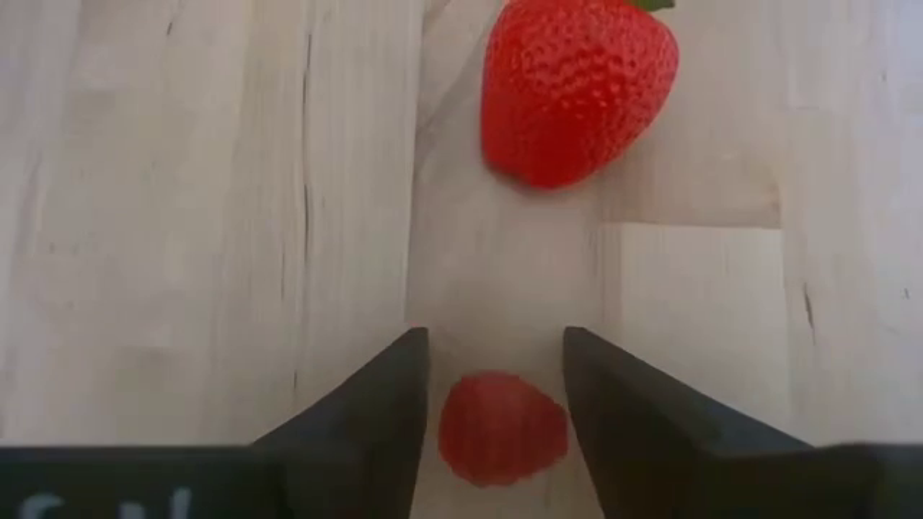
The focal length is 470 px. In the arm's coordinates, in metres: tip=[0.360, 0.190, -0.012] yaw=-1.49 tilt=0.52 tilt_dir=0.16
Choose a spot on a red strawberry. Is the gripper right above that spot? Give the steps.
Red strawberry: at (579, 87)
Spot straight below the gripper: (504, 342)
Gap right in the picture ≈ 0.013 m
Gap up in the picture ≈ 0.047 m
Picture right, in the arm's axes = (cos(yaw), sin(yaw)) = (cos(-1.49), sin(-1.49)) = (0.081, -0.997)
Picture up, in the arm's axes = (-sin(yaw), cos(yaw)) = (0.997, 0.081)
Move = gap right × picture right + gap up × picture up = 0.013 × (0.081, -0.997) + 0.047 × (0.997, 0.081) = (0.048, -0.009) m
Goal = tip + move = (0.360, 0.190) + (0.048, -0.009) = (0.408, 0.181) m
Distance to move = √(0.048² + (-0.009)²) = 0.049 m
Lined up (within 0.02 m)? 0.049 ≥ 0.02, so no
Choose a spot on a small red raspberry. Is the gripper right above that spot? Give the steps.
Small red raspberry: at (502, 430)
Spot straight below the gripper: (504, 342)
Gap right in the picture ≈ -0.002 m
Gap up in the picture ≈ -0.019 m
Picture right, in the arm's axes = (cos(yaw), sin(yaw)) = (cos(-1.49), sin(-1.49)) = (0.081, -0.997)
Picture up, in the arm's axes = (-sin(yaw), cos(yaw)) = (0.997, 0.081)
Move = gap right × picture right + gap up × picture up = -0.002 × (0.081, -0.997) + (-0.019) × (0.997, 0.081) = (-0.019, 0.000) m
Goal = tip + move = (0.360, 0.190) + (-0.019, 0.000) = (0.341, 0.190) m
Distance to move = √((-0.019)² + 0.000²) = 0.019 m
Lined up (within 0.02 m)? 0.019 < 0.02, so yes
